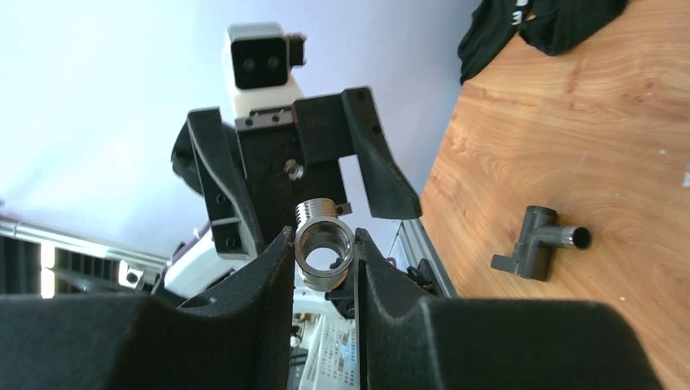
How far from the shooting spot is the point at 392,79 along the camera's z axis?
2.268 feet

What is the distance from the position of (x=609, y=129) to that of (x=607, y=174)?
40 mm

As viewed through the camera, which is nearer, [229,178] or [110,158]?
[229,178]

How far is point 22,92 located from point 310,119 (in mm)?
781

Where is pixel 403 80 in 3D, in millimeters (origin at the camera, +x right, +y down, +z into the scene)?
(122, -223, 693)

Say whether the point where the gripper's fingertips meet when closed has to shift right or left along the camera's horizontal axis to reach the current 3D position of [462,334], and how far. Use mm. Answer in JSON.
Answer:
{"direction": "right", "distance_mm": 17}

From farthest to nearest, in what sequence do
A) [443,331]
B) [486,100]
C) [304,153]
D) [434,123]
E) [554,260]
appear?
[434,123]
[486,100]
[554,260]
[304,153]
[443,331]

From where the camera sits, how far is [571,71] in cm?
34.9

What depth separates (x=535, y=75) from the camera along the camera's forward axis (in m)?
0.413

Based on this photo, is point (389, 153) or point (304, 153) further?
point (304, 153)

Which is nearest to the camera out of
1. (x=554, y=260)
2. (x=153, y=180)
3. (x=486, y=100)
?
(x=554, y=260)

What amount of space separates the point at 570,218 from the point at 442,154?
0.379 m

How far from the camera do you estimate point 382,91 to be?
0.700 m

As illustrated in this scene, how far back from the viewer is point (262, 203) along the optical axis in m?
0.251

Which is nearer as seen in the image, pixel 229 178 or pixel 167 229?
pixel 229 178

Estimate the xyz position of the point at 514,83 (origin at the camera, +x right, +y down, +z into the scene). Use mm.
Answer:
(228, -145, 458)

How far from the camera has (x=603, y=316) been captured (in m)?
0.033

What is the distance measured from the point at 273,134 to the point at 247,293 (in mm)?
198

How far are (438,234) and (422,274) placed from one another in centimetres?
7.4

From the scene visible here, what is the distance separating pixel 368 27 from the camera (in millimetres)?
660

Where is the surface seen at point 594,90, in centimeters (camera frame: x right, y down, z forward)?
(22.7, -9.2, 31.1)

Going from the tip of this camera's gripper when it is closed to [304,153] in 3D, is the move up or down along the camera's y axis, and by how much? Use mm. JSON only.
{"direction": "up", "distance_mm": 49}

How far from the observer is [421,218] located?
686mm

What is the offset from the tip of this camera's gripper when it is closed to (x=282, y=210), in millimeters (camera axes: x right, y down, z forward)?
(-37, -7, 105)

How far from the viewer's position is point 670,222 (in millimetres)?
216

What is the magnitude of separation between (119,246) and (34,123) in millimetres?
315

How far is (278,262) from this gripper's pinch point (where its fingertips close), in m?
0.046
